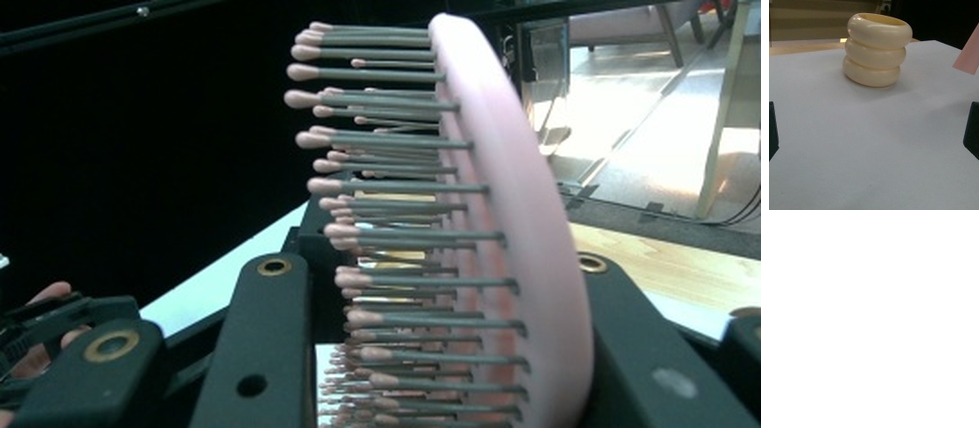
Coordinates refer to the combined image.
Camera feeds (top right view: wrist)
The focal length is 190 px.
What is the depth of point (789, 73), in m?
0.317
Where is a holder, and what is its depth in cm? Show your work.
Pixel: (877, 50)
Edge pixels: (845, 46), (905, 54)
Size in the image = √((905 - 845)² + (54 - 46)²) = 61 px
True size ≈ 9.5 cm
Depth = focal length × true size / size in the image = 190 × 9.5 / 61 = 29.6 cm
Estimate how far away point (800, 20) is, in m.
1.431
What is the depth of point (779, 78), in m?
0.298
